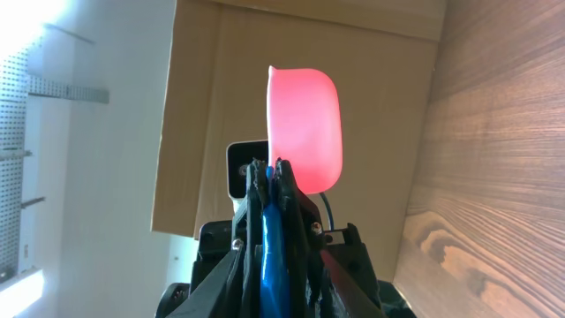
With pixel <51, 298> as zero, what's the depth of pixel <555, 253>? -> -213 cm
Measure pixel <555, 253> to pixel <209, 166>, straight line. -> 71 cm
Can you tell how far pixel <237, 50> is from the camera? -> 77 cm
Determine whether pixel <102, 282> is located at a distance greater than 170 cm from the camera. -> Yes
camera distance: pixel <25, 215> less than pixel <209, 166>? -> No
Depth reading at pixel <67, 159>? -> 234 cm
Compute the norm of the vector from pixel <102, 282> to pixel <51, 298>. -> 46 cm
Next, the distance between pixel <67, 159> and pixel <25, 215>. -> 50 cm
